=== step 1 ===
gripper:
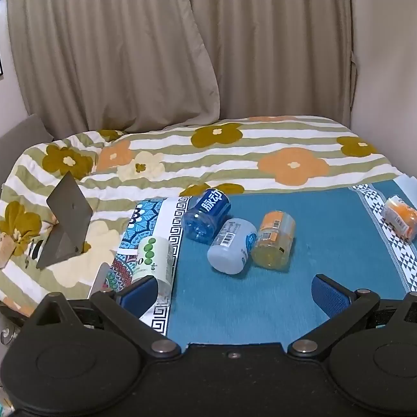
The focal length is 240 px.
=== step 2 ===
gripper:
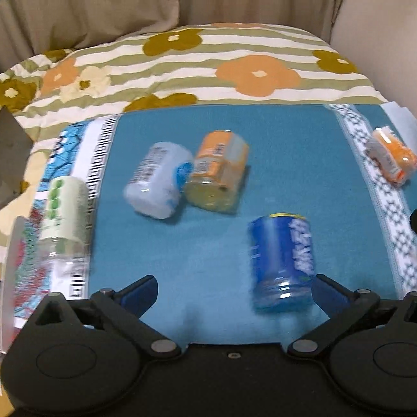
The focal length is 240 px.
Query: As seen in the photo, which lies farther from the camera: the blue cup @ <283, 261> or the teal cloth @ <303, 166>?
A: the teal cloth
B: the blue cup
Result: A: the teal cloth
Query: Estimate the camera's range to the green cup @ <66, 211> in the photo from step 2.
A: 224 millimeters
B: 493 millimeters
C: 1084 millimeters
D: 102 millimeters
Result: A: 224 millimeters
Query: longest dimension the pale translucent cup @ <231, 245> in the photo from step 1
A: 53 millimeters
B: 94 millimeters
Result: B: 94 millimeters
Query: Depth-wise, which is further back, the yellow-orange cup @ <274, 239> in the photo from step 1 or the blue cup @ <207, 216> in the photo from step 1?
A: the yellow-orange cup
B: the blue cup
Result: B: the blue cup
